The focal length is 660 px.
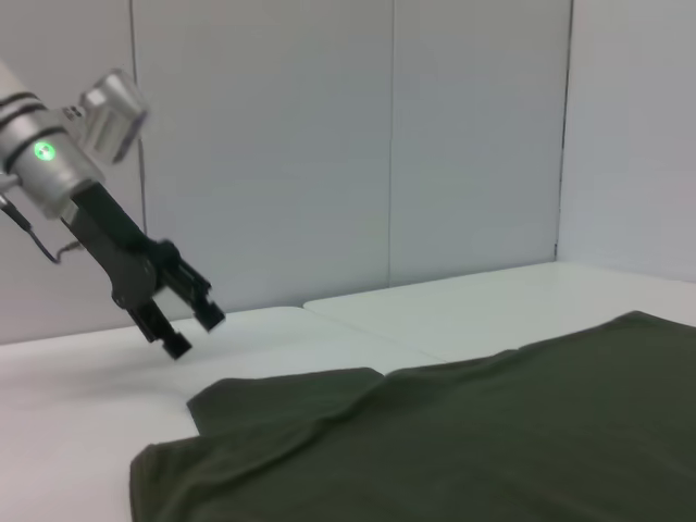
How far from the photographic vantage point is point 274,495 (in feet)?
1.383

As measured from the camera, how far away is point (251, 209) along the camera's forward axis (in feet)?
3.063

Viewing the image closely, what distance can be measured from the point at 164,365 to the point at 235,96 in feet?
1.282

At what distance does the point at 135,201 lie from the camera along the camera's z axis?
2.748 feet

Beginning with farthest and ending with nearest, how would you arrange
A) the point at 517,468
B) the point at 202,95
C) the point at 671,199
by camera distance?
the point at 671,199 → the point at 202,95 → the point at 517,468

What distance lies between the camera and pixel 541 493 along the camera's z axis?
42.5cm

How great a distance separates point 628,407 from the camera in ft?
1.868

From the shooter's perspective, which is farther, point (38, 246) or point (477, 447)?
point (38, 246)

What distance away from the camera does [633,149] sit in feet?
3.844

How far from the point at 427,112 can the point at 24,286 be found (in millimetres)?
660

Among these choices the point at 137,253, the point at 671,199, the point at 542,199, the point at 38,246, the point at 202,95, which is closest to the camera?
the point at 137,253

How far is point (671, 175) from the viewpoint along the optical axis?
111.9 cm

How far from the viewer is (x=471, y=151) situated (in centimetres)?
116.5

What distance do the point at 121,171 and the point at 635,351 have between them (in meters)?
0.640

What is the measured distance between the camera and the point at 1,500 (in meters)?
0.432

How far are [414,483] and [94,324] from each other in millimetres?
540

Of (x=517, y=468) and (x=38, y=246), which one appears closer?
(x=517, y=468)

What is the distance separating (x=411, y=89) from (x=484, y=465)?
0.741 meters

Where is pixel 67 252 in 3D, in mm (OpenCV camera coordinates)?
(-345, -11, 800)

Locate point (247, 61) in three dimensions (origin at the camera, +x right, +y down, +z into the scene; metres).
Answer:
(-0.145, -0.273, 0.899)

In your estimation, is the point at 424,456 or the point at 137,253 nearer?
the point at 424,456

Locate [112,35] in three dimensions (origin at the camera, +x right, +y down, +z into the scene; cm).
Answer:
(-28.9, -27.2, 79.6)

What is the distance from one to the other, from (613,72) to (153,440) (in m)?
1.032
